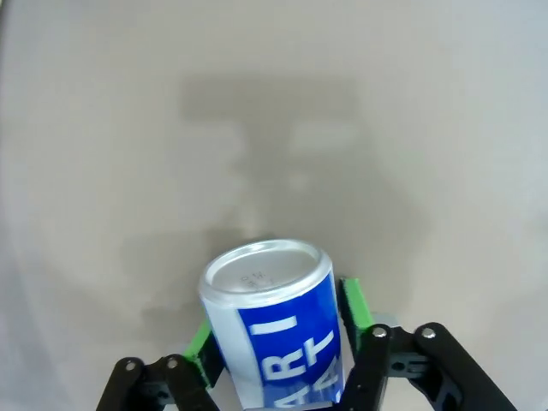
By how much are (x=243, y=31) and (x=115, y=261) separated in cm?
12.4

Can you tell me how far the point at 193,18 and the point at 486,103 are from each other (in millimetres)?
159

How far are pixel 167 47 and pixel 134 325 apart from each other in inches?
5.51

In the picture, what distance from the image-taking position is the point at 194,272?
144 millimetres

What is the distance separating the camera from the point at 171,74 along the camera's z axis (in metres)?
0.122

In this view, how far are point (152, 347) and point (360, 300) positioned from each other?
0.114 meters

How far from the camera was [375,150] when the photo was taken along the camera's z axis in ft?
0.457

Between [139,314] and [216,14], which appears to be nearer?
[216,14]

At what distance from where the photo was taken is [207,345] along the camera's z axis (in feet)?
0.372

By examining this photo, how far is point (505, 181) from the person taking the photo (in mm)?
152

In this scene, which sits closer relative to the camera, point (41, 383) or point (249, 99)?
point (249, 99)

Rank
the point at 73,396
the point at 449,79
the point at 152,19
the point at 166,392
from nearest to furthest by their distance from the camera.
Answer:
the point at 166,392
the point at 152,19
the point at 449,79
the point at 73,396

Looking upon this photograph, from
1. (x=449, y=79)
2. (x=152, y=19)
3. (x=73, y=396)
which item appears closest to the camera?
(x=152, y=19)

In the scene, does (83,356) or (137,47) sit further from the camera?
(83,356)

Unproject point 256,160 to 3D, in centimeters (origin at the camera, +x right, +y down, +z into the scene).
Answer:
(-0.9, -2.2, 13.5)

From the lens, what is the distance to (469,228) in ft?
0.510

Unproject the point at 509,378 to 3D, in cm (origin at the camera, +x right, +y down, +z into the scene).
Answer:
(22.2, 15.9, 20.2)

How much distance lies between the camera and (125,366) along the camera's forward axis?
0.092 metres

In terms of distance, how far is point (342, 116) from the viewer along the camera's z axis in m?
0.134

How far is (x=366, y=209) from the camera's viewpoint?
0.478 ft

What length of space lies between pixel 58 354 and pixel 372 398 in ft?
0.608

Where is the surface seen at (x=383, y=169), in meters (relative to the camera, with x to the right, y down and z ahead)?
(0.051, -0.019, 0.142)
